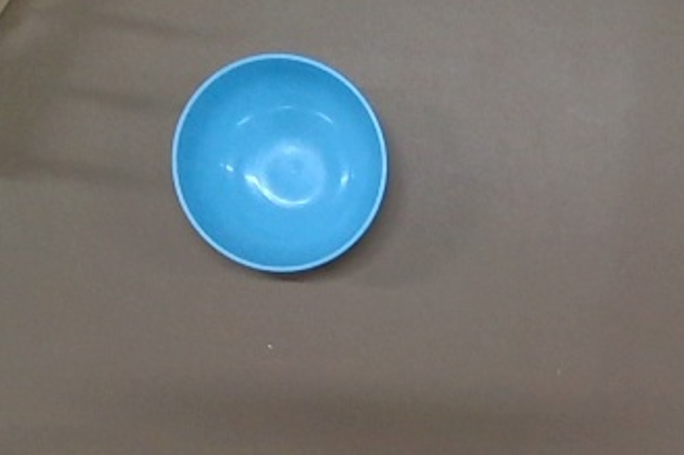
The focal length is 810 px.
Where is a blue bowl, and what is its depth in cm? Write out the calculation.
Pixel: (277, 140)
Edges: (279, 55), (279, 271)
Span in the image = 271 - 55 = 216 px
Real span: about 13.6 cm
Distance = focal length * real span / span in the image = 810 * 13.6 / 216 = 51.0 cm
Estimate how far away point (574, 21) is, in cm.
54.7
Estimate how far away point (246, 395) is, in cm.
57.6
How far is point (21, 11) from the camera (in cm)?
53.8
